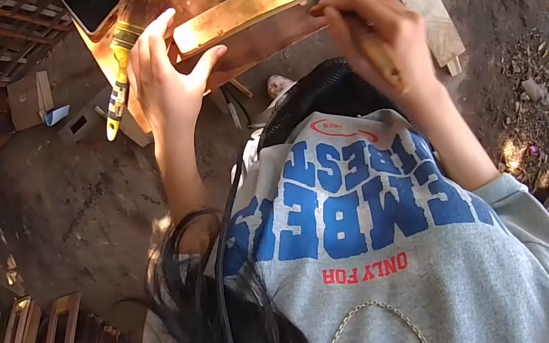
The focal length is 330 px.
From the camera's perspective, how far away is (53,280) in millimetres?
1924

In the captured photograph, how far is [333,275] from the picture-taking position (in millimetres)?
208

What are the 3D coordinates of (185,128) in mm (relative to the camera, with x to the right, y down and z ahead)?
(-94, -46, 333)

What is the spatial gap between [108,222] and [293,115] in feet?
5.006

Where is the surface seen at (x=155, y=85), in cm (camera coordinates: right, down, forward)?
(-12.0, -8.7, 30.4)

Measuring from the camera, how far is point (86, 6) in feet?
1.141

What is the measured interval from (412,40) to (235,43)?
0.221 meters

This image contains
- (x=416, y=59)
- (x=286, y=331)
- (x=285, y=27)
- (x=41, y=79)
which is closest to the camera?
(x=286, y=331)

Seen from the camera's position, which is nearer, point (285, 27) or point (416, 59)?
point (416, 59)

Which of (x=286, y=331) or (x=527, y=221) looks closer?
(x=286, y=331)

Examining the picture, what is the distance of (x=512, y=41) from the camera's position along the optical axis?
3.340ft

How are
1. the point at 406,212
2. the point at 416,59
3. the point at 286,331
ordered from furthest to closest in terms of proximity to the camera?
the point at 416,59 → the point at 406,212 → the point at 286,331

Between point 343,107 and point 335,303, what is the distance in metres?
0.240

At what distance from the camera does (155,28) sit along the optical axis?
0.298 m

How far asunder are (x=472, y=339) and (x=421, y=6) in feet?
3.609

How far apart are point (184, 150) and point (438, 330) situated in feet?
0.951

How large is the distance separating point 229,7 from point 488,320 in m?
0.356

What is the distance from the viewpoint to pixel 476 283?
6.47 inches

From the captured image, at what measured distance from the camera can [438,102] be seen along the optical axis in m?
0.266

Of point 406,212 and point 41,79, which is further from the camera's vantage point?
point 41,79

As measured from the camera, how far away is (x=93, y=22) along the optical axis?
0.359m

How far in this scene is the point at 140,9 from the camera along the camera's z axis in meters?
0.343

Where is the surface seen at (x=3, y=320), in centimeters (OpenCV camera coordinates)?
(-277.4, 145.2, 214.6)
